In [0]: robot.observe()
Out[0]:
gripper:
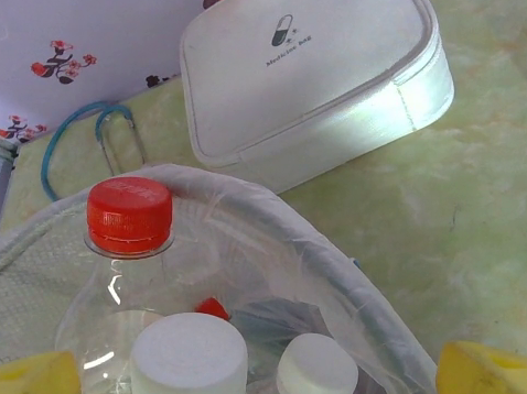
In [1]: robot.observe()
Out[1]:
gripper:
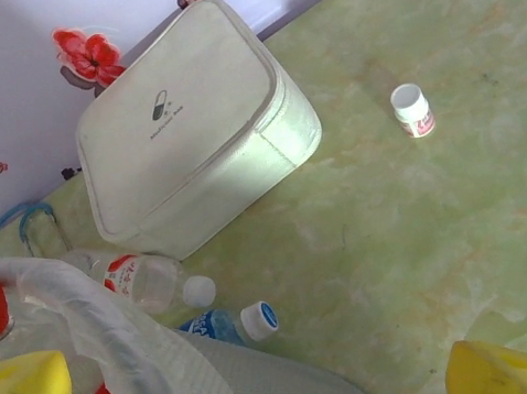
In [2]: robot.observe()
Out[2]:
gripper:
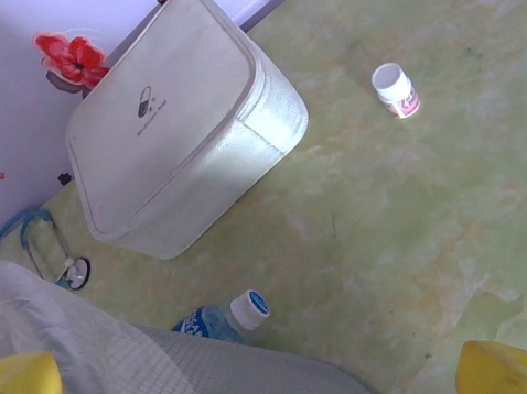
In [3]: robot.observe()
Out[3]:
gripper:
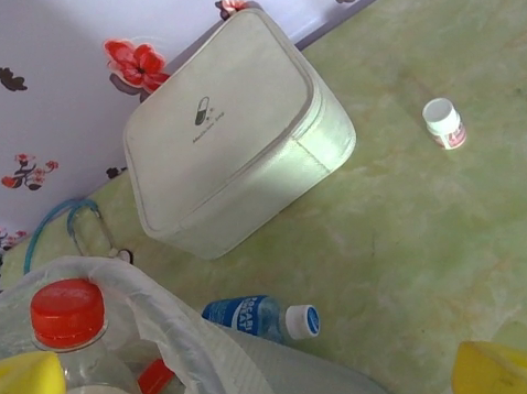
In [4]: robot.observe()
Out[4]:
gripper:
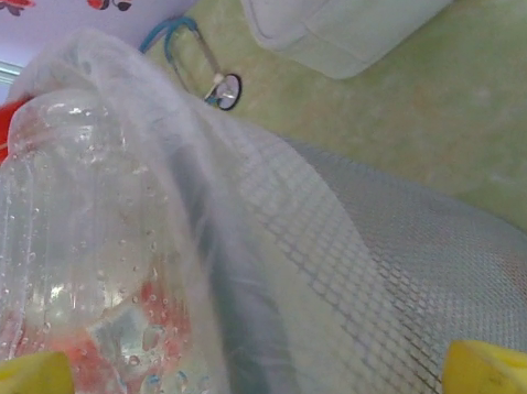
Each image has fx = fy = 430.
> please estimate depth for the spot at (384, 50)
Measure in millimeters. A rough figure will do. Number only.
368
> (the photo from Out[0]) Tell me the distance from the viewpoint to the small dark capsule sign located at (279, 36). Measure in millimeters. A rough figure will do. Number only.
446
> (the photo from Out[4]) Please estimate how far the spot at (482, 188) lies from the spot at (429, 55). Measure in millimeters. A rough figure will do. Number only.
116
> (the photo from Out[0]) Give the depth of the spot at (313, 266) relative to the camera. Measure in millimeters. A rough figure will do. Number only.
121
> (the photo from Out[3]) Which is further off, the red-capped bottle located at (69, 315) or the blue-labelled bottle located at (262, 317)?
blue-labelled bottle
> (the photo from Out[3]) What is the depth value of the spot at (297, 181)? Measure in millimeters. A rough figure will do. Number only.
471
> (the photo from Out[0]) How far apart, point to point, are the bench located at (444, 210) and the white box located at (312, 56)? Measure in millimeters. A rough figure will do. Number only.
187
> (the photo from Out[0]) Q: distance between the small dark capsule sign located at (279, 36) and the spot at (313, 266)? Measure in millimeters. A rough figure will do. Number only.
374
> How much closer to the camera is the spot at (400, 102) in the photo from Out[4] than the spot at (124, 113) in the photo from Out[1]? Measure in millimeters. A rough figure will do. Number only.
151
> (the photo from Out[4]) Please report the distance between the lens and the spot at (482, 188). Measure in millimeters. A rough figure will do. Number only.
306
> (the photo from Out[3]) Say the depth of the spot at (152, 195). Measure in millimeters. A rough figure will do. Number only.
507
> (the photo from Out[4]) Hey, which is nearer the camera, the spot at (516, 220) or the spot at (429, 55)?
spot at (516, 220)
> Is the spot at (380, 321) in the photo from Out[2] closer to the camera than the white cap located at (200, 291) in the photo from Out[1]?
yes
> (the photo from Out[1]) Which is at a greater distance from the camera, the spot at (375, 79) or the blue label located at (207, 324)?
spot at (375, 79)
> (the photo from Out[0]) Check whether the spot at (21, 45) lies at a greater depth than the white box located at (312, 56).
yes
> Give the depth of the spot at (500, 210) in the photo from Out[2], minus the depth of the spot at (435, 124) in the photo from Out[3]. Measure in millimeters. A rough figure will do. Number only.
-60
